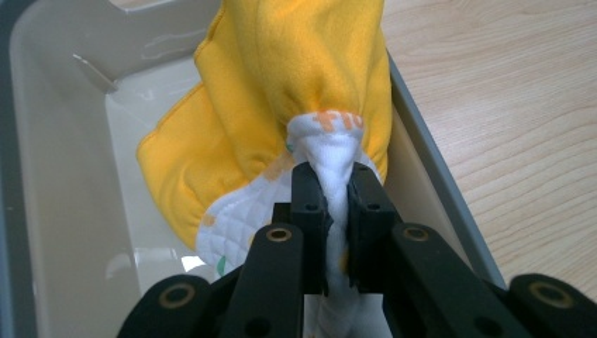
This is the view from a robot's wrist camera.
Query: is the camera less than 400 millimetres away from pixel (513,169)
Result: yes
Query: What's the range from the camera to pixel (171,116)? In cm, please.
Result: 20.3 centimetres
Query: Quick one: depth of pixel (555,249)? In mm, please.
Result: 212 millimetres
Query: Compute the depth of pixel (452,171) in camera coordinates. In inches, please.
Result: 9.0 inches
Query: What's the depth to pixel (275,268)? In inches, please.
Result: 2.4 inches
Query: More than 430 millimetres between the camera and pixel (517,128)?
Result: no
